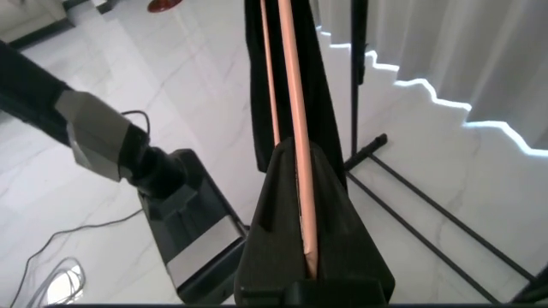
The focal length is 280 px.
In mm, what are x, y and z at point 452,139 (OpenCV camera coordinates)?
(802, -57, 1214)

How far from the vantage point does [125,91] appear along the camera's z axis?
1974mm

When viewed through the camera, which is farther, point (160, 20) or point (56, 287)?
point (160, 20)

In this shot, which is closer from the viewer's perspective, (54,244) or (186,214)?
(186,214)

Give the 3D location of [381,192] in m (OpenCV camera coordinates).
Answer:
(0.457, 0.163, 1.148)

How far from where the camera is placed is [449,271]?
925 mm

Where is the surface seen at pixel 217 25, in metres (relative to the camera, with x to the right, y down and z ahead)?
(-0.425, -1.013, 2.190)

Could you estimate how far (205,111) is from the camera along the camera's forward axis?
1647 millimetres

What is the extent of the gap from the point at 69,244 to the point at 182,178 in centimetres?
112.7

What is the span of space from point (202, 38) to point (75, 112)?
1.956 m

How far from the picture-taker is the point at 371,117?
138.2 centimetres

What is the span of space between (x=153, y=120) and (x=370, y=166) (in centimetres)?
129.8

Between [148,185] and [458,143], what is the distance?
1.255 meters

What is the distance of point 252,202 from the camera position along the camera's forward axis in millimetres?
1240

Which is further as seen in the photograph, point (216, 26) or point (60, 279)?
point (216, 26)

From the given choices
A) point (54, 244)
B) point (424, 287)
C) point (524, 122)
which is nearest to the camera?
point (424, 287)

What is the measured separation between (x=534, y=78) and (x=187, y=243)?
4.281 feet

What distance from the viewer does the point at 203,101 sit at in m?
1.705

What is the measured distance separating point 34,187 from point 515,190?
7.750 ft

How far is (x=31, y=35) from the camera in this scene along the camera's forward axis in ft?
9.184

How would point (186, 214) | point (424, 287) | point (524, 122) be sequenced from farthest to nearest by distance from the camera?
1. point (524, 122)
2. point (424, 287)
3. point (186, 214)

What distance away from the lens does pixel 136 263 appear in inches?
44.88

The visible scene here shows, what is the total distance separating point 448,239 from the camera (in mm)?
987
